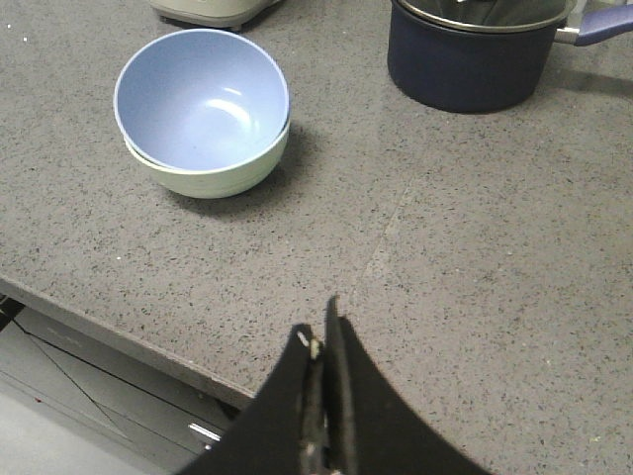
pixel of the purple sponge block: no purple sponge block in this image
depth of pixel x=260, y=73: 41.0 centimetres
depth reading for the green bowl at x=213, y=173: 35.2 centimetres
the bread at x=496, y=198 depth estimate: not in frame
point-to-point distance pixel x=456, y=311–pixel x=593, y=116: 26.8 centimetres
